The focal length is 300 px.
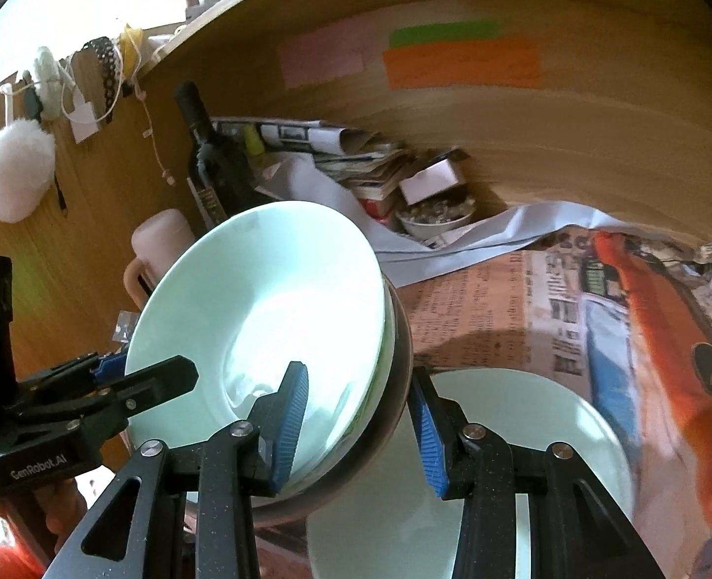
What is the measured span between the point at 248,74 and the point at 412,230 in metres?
0.41

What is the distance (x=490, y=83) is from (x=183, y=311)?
0.41m

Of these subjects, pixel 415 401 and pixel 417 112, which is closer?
pixel 415 401

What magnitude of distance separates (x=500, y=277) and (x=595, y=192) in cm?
20.2

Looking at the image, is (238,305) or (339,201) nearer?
(238,305)

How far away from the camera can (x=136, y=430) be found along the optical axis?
0.11 m

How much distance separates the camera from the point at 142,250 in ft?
1.00

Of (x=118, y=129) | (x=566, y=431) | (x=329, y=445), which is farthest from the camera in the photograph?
(x=118, y=129)

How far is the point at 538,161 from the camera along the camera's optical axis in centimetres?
32.6

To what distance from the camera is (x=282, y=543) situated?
0.15 metres

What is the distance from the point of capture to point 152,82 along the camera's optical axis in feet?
0.90

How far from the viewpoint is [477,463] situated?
63 millimetres

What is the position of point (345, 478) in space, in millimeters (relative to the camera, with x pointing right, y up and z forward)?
(-4, -64, 90)

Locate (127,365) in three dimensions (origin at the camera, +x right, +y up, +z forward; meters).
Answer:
(-0.131, -0.042, 0.135)

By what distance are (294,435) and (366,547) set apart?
110 millimetres

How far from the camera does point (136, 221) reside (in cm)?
33.2

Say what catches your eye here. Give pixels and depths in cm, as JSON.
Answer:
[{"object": "small filled dish", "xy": [436, 215], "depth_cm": 36.0}]

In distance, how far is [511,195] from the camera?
37.7cm
